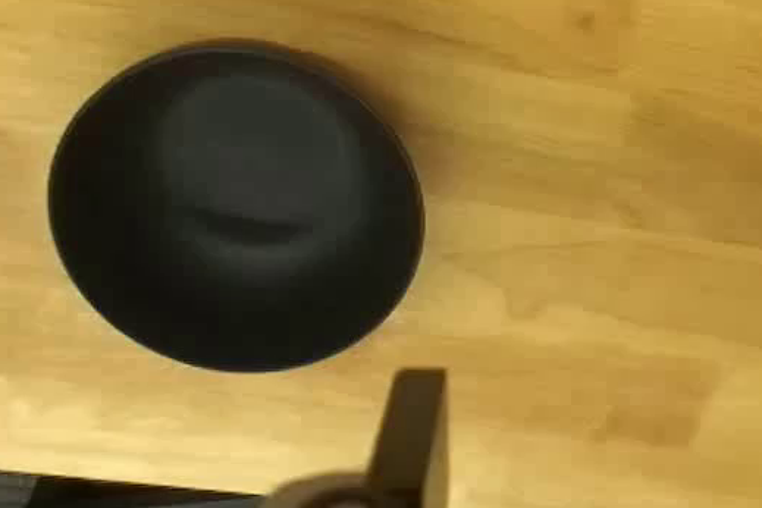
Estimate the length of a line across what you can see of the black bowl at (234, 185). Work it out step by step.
Physical size ≈ 17.0 cm
Edge pixels: (107, 82), (362, 337)
Size in pixels = √((362 - 107)² + (337 - 82)²) = 361 px
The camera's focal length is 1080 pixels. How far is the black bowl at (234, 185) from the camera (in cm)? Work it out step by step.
Depth = focal length × physical size / size in pixels = 1080 × 17.0 / 361 = 50.9 cm
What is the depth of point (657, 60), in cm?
55.2
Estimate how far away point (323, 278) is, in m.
0.567
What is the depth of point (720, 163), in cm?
58.9
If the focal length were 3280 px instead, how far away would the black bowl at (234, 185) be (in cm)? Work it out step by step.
Depth = focal length × physical size / size in pixels = 3280 × 17.0 / 361 = 154.5 cm
